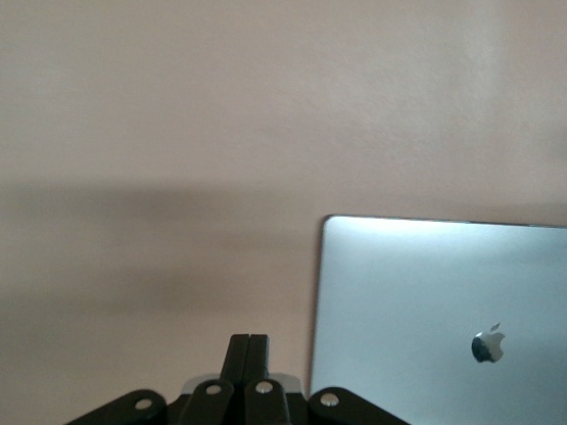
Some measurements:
I'd like the distance from the camera to the point at (241, 391). In inches, please.
Approx. 4.9 in
In three-dimensional space, how far apart are the point at (241, 391) and the point at (9, 85) in inches?
Approx. 12.4 in
Tell me the distance between the camera and the point at (474, 359). In inches, please.
Approx. 14.1 in
From this vantage point, how far off is the point at (204, 318) in inches?
Approx. 13.6 in
From this vantage point, how far off is the point at (379, 270) in inches?
Approx. 13.4 in
In this picture, how far from the camera is the point at (9, 85) in inches?
Approx. 12.0 in
